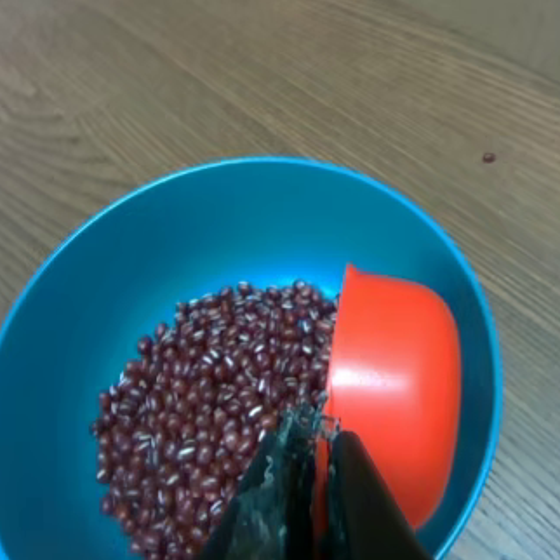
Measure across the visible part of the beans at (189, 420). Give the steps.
Actual size: about 11.8 cm
Edges: (113, 517), (300, 282)
Apparent size = sqrt((300 - 113)^2 + (517 - 282)^2) = 300 px
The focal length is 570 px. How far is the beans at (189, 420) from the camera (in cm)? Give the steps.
Depth = focal length * actual size / apparent size = 570 * 11.8 / 300 = 22.4 cm
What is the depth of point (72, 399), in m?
0.21
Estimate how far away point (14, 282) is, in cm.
32.8
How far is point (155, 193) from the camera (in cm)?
22.3
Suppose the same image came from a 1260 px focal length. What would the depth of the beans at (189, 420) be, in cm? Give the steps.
Depth = focal length * actual size / apparent size = 1260 * 11.8 / 300 = 49.6 cm
